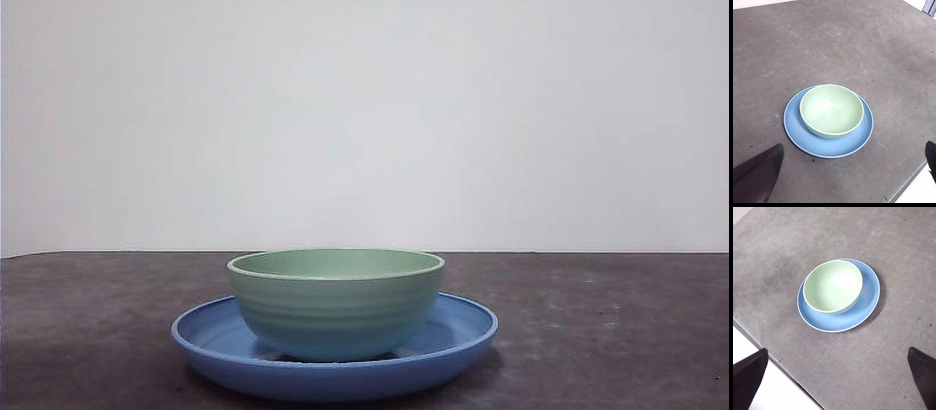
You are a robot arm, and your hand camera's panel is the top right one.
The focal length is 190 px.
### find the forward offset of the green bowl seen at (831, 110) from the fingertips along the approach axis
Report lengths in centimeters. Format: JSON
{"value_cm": 33.2}

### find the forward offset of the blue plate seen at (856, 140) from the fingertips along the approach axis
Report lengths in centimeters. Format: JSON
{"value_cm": 26.7}

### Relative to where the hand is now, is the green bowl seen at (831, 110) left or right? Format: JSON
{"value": "left"}

